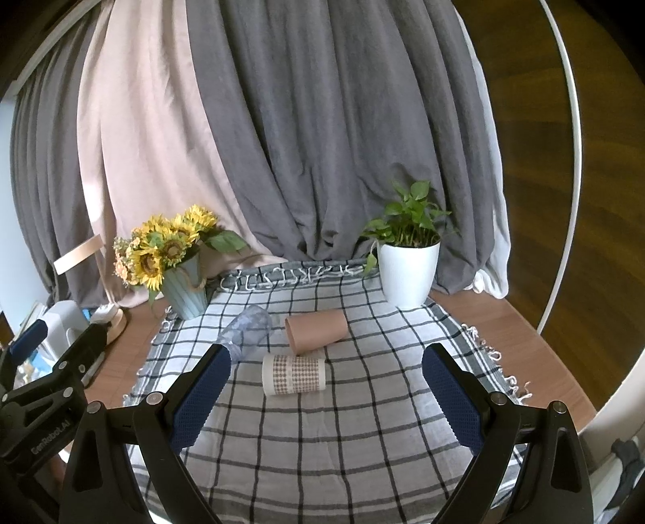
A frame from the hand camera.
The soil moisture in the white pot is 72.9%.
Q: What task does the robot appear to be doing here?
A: It seems to be about to pick up or tidy the cups lying on their sides on the table.
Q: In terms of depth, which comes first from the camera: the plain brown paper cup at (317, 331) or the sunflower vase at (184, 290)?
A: The plain brown paper cup
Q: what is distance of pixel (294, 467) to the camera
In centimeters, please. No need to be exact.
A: Approximately 26 centimeters
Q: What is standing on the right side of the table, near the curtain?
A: A green plant in a white pot
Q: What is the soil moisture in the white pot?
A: The soil moisture in the white pot is 72.9%.
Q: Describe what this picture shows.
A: Robot grippers reach toward a table with a checked cloth, three cups lying on their sides, a vase of sunflowers and a potted plant, with grey and pink curtains behind.
